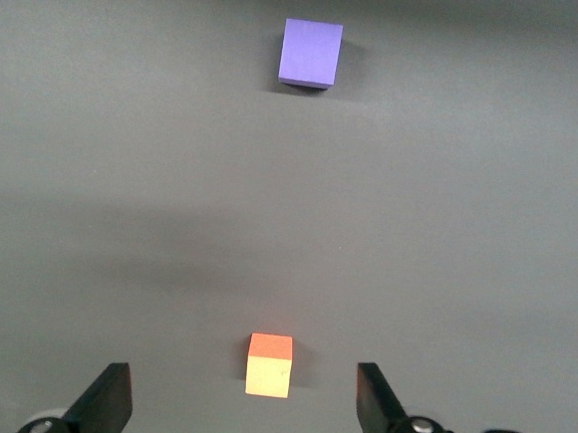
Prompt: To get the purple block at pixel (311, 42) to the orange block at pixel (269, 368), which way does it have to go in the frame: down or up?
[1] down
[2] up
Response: 1

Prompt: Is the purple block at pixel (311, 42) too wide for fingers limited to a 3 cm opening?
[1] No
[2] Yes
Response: 2

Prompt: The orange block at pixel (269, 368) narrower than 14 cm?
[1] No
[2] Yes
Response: 2

